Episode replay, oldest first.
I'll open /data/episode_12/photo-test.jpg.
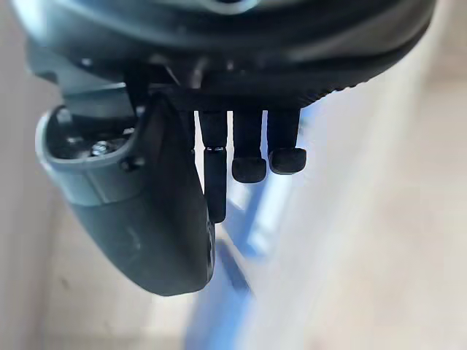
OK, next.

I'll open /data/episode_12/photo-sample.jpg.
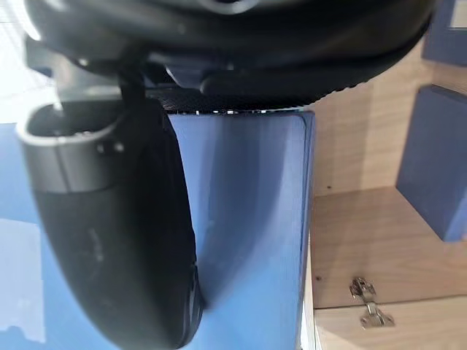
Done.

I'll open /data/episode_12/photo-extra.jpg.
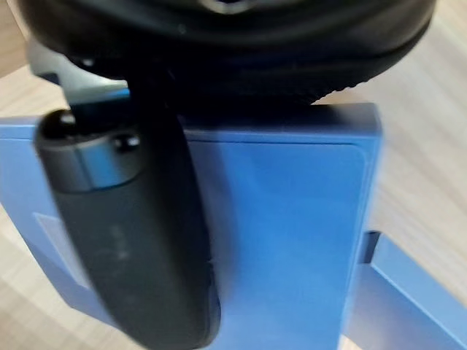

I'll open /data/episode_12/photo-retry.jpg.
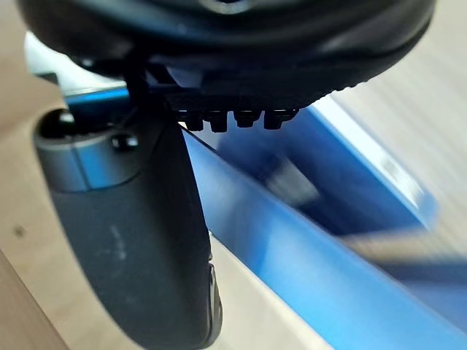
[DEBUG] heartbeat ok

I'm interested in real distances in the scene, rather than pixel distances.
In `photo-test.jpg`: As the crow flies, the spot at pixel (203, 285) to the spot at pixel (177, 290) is 0.4 inches.
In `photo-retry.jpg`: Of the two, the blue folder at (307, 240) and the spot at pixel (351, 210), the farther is the spot at pixel (351, 210).
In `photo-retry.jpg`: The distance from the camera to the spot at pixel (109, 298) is 2.5 inches.
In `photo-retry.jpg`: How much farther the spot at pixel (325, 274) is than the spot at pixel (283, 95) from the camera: 0.9 inches.
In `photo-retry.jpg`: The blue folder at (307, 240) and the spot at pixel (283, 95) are 2.3 inches apart.
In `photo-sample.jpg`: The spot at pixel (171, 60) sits 1.9 inches from the camera.
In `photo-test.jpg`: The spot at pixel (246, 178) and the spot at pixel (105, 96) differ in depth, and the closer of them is the spot at pixel (105, 96).
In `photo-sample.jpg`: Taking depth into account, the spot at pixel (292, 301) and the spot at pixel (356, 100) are 22.9 inches apart.
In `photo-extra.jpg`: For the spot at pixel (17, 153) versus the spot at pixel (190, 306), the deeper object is the spot at pixel (17, 153).
